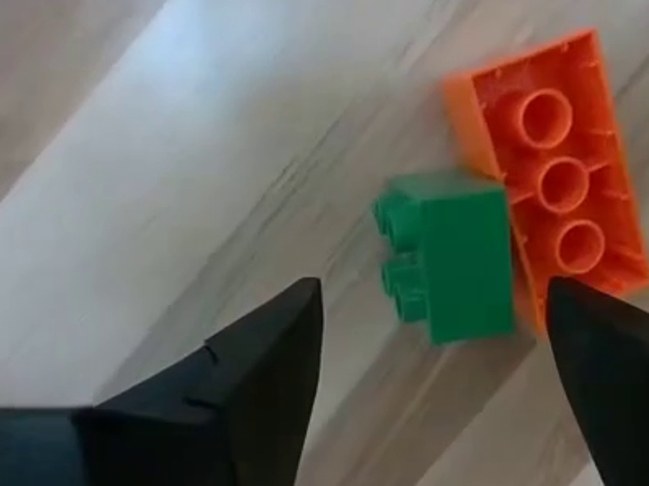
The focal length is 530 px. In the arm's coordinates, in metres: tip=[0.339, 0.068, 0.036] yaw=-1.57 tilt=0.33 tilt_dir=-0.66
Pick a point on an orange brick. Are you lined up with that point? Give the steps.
Orange brick: pixel (551, 180)
Going straight down, the gripper lands at: (429, 301)
Offset right in the picture: about 0.034 m
Offset up in the picture: about 0.025 m
Picture right, in the arm's axes = (cos(yaw), sin(yaw)) = (cos(-1.57), sin(-1.57)) = (0.001, -1.000)
Picture up, in the arm's axes = (-sin(yaw), cos(yaw)) = (1.000, 0.001)
Move = offset right * picture right + offset up * picture up = 0.034 * (0.001, -1.000) + 0.025 * (1.000, 0.001) = (0.025, -0.034) m
New position = tip + move = (0.339, 0.068) + (0.025, -0.034) = (0.364, 0.034) m
Length of the move = sqrt(0.025^2 + (-0.034)^2) = 0.042 m
Lined up (within 0.02 m)? 0.042 >= 0.02, so no
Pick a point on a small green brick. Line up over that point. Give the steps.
Small green brick: pixel (449, 258)
Going straight down, the gripper lands at: (429, 301)
Offset right in the picture: about 0.004 m
Offset up in the picture: about 0.009 m
Picture right, in the arm's axes = (cos(yaw), sin(yaw)) = (cos(-1.57), sin(-1.57)) = (0.001, -1.000)
Picture up, in the arm's axes = (-sin(yaw), cos(yaw)) = (1.000, 0.001)
Move = offset right * picture right + offset up * picture up = 0.004 * (0.001, -1.000) + 0.009 * (1.000, 0.001) = (0.009, -0.004) m
New position = tip + move = (0.339, 0.068) + (0.009, -0.004) = (0.348, 0.064) m
Length of the move = sqrt(0.009^2 + (-0.004)^2) = 0.010 m
Lined up before moving (within 0.02 m)? 0.010 < 0.02, so yes
